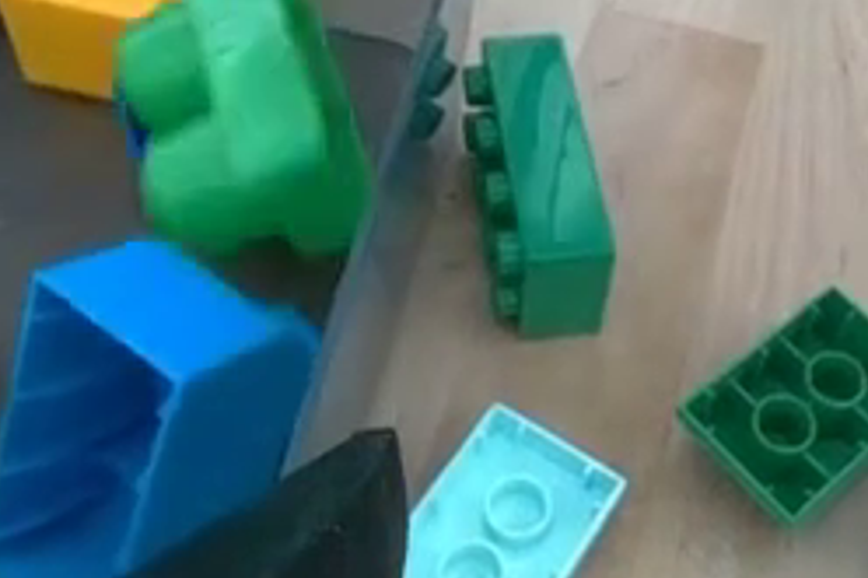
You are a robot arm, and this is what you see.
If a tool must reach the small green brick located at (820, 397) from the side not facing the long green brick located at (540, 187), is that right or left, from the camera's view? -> right
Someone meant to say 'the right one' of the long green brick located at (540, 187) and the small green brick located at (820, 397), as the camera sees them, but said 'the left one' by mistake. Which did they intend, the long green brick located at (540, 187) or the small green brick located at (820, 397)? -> the small green brick
